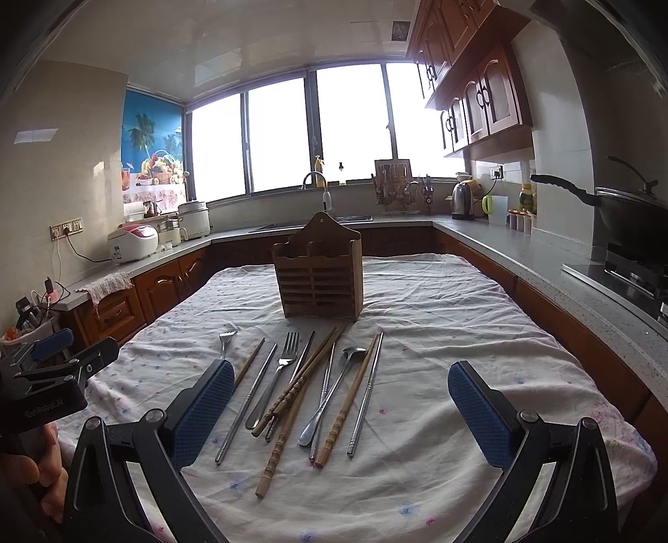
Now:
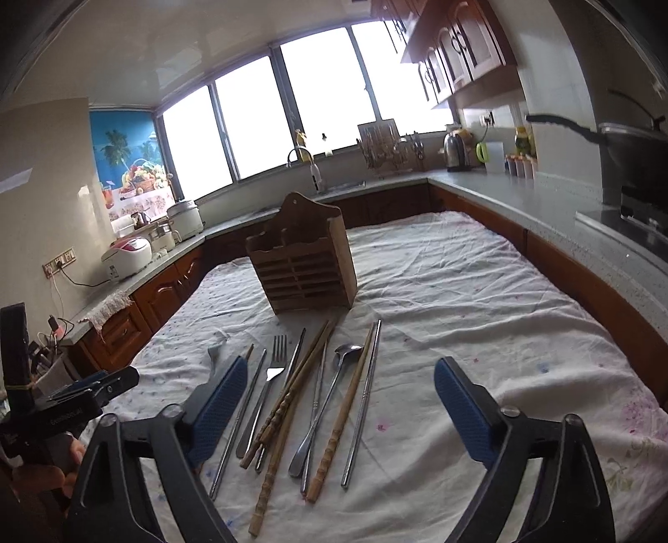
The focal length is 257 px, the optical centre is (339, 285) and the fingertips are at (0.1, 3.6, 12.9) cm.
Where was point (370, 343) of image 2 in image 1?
[374, 348]
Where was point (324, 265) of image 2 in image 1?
[340, 279]
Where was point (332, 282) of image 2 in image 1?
[345, 296]
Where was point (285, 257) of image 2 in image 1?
[307, 266]
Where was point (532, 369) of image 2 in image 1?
[509, 380]
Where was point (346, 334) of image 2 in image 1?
[352, 340]
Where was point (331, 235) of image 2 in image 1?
[352, 254]
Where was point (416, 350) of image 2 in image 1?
[413, 358]
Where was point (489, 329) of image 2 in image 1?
[475, 348]
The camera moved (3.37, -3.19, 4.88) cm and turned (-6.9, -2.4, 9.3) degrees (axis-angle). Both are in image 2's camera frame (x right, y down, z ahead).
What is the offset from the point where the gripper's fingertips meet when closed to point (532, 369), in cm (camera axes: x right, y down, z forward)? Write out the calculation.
Same point in image 1: (509, 380)
Lens distortion: too large to triangulate
Depth by eye ≈ 17.8 cm
Right of the camera ≈ 17.8 cm
Down from the camera ≈ 7.8 cm
From the fingertips = (right, down, depth) − fingertips = (17.8, 7.8, 17.8) − (0.1, 3.6, 12.9) = (17.7, 4.2, 4.9) cm
If I closed now, would that point be between the fingertips? no
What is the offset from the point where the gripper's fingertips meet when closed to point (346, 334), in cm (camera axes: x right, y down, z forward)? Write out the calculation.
Same point in image 1: (352, 340)
Lens distortion: small
Corrected for the turn = (352, 340) rotated by (6.9, 2.4, -9.3) degrees = (369, 305)
Parallax in y = 305 − 334 = -29 px
Pixels from centre = 305 − 285 = 20 px
Depth = (focal length × move down − pixels from centre × move ahead) / parallax = (257 × (-3.19) − 20 × 4.88) / (-29) = (-819.83 − 97.6) / (-29) = -917.43 / (-29) = 31.6 cm
Right of the camera ≈ 1.0 cm
Down from the camera ≈ 6.2 cm
From the fingertips = (right, down, depth) − fingertips = (1.0, 6.2, 31.6) − (0.1, 3.6, 12.9) = (0.9, 2.6, 18.7) cm
If I closed now, would that point be between the fingertips? no
